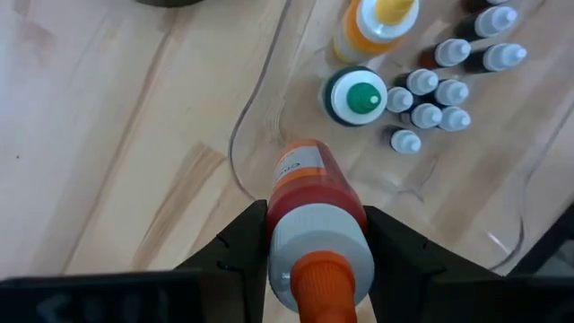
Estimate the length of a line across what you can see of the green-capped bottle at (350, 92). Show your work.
Real span: about 3.4 cm
Edge pixels: (333, 75), (376, 118)
Apparent span = sqrt((376 - 333)^2 + (118 - 75)^2) = 61 px
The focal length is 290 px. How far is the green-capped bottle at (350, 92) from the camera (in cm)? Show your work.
Depth = focal length * real span / apparent span = 290 * 3.4 / 61 = 16.2 cm
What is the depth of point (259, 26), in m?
0.230
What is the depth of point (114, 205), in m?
0.273
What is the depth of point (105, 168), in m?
0.264
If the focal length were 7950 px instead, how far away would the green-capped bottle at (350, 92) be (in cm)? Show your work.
Depth = focal length * real span / apparent span = 7950 * 3.4 / 61 = 443.1 cm
